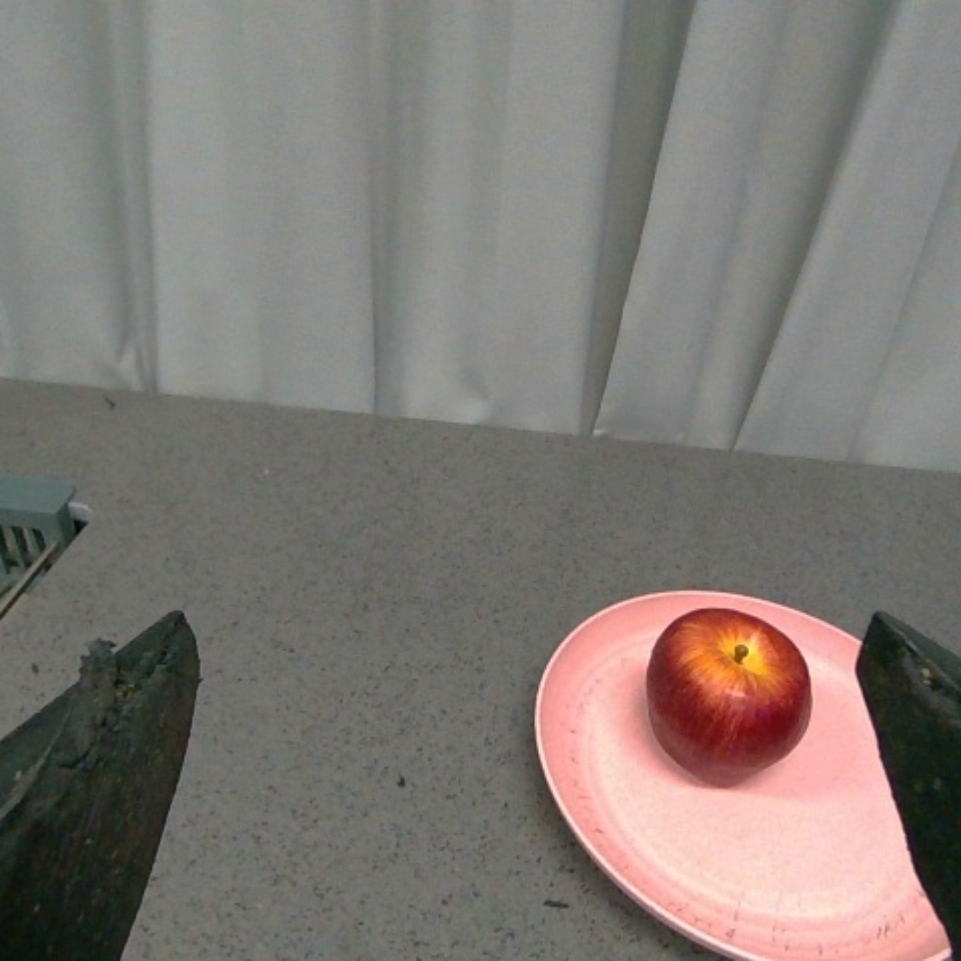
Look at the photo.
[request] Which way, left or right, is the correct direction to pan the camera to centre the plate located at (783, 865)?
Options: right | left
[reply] right
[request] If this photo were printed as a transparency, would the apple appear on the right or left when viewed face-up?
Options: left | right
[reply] right
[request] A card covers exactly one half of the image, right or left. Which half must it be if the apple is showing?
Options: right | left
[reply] left
